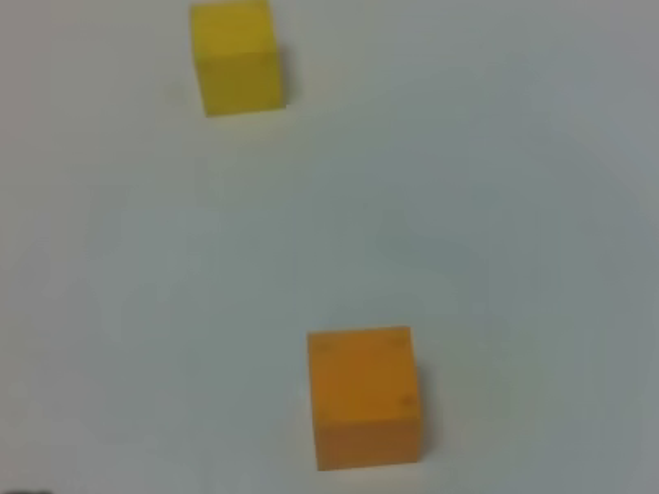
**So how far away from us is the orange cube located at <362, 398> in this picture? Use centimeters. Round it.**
I'd say 36 cm.

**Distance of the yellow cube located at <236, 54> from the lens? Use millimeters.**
Approximately 474 mm.

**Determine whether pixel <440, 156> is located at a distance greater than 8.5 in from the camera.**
yes

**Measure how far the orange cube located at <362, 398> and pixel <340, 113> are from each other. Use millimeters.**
Approximately 192 mm.

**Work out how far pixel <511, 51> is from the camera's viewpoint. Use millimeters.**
535 mm or so.

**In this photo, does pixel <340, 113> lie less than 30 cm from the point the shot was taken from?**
no

